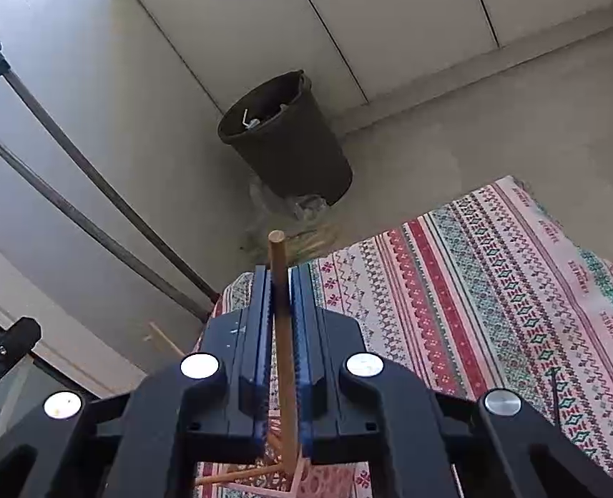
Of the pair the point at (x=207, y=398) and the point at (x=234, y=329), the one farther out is the point at (x=234, y=329).
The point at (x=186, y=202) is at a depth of 1.003 metres.
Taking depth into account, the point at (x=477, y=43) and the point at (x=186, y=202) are 0.854 metres apart.
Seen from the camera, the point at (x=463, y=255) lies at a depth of 0.483 metres.
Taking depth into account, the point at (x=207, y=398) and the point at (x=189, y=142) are 1.076 metres apart.
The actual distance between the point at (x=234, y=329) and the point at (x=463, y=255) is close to 0.432 metres.
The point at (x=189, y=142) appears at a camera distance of 1.071 metres.
